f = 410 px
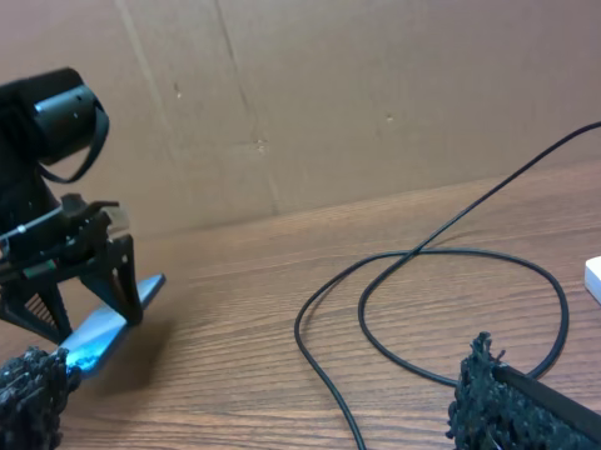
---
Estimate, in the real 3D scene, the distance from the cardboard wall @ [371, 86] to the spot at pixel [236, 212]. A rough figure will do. Just about 286 millimeters.
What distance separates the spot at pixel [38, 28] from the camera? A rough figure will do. 580 millimeters or so.
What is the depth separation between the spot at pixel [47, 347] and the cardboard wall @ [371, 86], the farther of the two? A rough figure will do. My estimate is 85 millimeters.
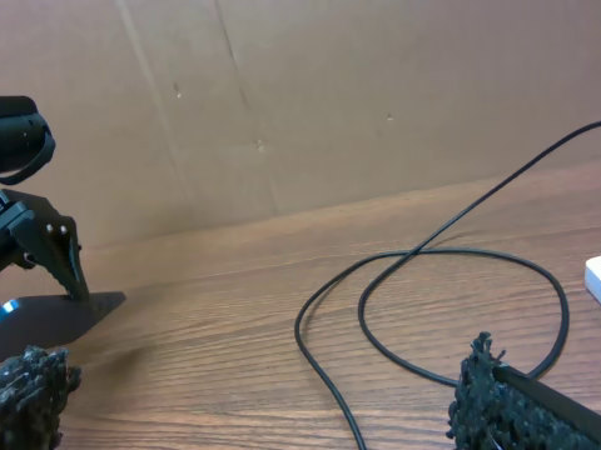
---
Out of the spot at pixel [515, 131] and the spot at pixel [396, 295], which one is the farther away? The more distant is the spot at pixel [515, 131].
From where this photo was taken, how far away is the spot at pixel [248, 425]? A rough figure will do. That's 312 millimeters.
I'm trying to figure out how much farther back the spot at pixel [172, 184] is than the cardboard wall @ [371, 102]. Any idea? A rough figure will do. Approximately 99 millimeters.
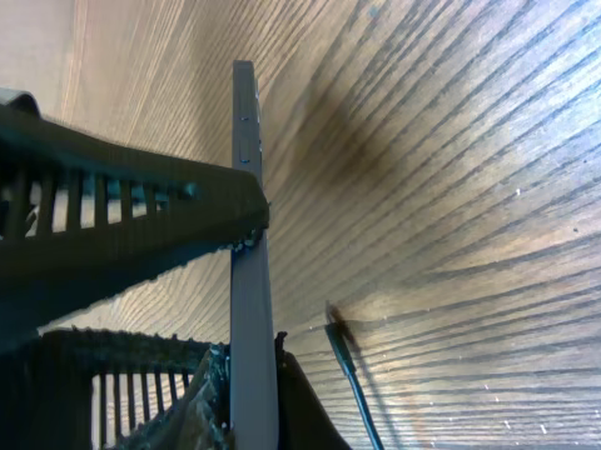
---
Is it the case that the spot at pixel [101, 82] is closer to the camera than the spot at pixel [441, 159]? no
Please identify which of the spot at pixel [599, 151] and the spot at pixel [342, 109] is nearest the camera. I'd say the spot at pixel [599, 151].
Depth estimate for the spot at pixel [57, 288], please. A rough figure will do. That's 63 millimeters.
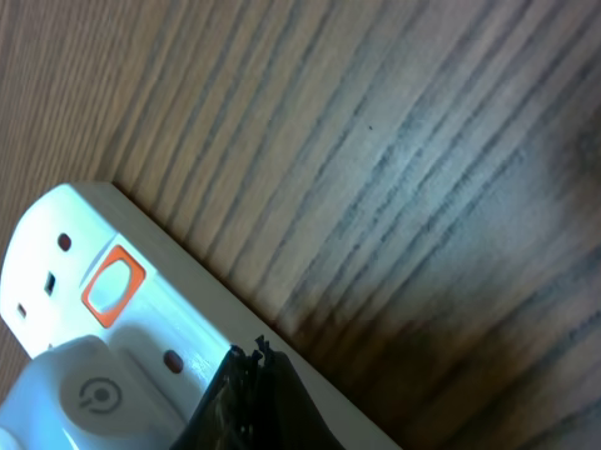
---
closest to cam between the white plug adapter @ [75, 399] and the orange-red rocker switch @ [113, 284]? the white plug adapter
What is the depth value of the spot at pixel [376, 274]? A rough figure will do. It's about 104 millimeters away.
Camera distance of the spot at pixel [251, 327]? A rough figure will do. It's 115 millimeters away.
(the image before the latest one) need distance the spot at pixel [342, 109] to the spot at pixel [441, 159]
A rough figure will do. 52 millimeters
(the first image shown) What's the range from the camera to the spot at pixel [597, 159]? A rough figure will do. Estimated at 561 millimeters.
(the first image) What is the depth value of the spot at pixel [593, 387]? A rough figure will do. Looks like 281 millimeters.
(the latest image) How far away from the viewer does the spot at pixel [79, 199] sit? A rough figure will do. I'd say 127 millimeters.
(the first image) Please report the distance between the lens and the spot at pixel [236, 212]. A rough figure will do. It's roughly 676 millimeters from the lens.
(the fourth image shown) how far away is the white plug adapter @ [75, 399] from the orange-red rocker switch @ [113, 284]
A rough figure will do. roughly 39 millimeters
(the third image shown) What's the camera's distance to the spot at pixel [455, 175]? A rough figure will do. It's 159 millimeters away.
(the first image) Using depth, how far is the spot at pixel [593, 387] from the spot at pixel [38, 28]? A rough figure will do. About 777 millimeters.
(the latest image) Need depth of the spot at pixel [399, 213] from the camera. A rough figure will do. 100 millimeters.
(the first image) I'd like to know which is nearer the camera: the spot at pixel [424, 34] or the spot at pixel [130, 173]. The spot at pixel [424, 34] is in front.
